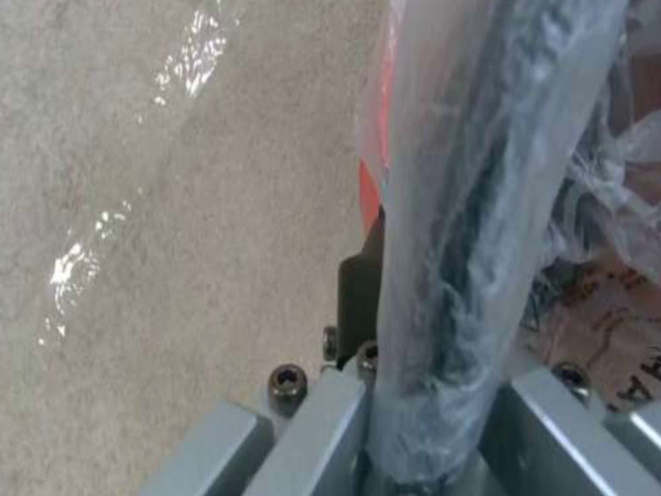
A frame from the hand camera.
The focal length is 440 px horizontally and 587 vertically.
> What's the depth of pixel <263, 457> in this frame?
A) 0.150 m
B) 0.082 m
B) 0.082 m
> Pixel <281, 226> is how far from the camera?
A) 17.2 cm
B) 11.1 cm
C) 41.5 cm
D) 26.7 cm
C) 41.5 cm
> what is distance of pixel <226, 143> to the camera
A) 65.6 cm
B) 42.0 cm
B) 42.0 cm
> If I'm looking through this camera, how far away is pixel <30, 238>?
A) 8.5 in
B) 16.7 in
B) 16.7 in
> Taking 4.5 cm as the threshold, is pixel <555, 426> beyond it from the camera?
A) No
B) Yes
B) Yes
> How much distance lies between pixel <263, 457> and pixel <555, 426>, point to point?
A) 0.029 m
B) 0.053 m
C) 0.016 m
B) 0.053 m
